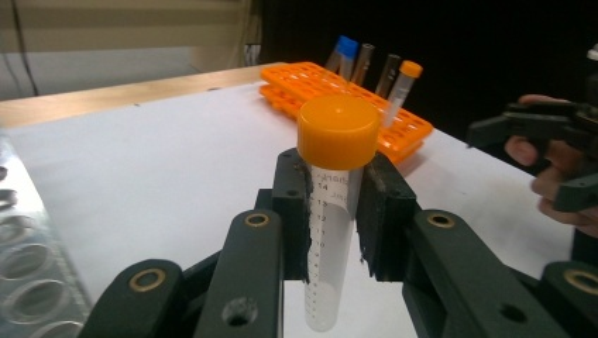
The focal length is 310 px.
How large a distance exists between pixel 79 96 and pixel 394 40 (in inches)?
40.38

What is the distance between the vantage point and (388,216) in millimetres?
77

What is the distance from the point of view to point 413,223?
7.3 centimetres

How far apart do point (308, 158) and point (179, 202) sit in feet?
0.750

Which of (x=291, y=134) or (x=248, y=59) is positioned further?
(x=248, y=59)

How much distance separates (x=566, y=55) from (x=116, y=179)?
1.002 metres

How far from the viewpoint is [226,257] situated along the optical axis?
0.061 m

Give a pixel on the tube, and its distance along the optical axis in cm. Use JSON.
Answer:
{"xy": [337, 130], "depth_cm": 7.9}

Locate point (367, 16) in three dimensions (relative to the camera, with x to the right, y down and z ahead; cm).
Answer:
(26.5, -59.1, 117.6)

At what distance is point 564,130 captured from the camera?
259 mm

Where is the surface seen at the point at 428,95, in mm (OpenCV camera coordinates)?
(451, -259, 1065)

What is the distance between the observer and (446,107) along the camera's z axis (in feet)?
3.349

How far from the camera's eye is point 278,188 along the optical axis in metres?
0.083

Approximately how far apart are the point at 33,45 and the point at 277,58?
39.10 inches

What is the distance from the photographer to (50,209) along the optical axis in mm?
245

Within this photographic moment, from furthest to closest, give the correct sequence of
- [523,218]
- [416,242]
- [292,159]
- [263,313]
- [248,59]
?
1. [248,59]
2. [523,218]
3. [292,159]
4. [416,242]
5. [263,313]

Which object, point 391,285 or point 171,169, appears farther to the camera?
point 171,169

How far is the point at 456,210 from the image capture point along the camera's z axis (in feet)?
1.196
